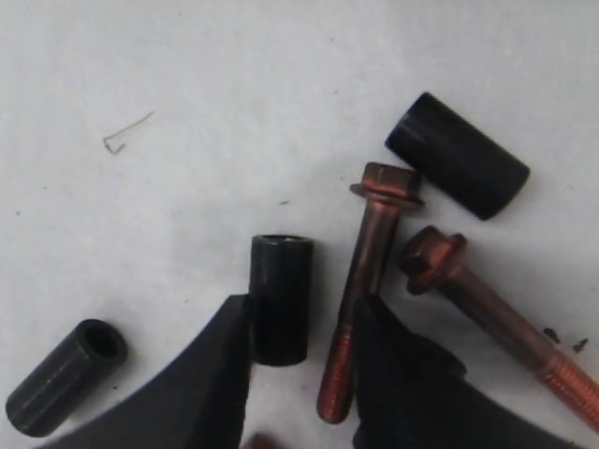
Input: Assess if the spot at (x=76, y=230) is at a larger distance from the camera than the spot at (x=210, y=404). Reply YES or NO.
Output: YES.
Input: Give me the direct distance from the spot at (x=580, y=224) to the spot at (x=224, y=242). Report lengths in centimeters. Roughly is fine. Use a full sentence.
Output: In the real scene, the spot at (x=580, y=224) and the spot at (x=224, y=242) are separated by 10 cm, point to point.
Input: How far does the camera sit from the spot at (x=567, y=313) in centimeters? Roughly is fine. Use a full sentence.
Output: In camera coordinates, the spot at (x=567, y=313) has a depth of 13 cm.
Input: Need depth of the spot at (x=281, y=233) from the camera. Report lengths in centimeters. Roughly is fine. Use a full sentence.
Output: In this image, the depth of the spot at (x=281, y=233) is roughly 14 cm.
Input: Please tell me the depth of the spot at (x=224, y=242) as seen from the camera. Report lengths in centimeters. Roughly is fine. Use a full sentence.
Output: From where the picture was taken, the spot at (x=224, y=242) is about 15 cm away.
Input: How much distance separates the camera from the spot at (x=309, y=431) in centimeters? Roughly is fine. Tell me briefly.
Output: The depth at the spot at (x=309, y=431) is 14 cm.
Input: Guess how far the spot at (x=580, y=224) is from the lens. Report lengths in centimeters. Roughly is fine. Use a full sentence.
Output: The spot at (x=580, y=224) has a depth from the camera of 13 cm.
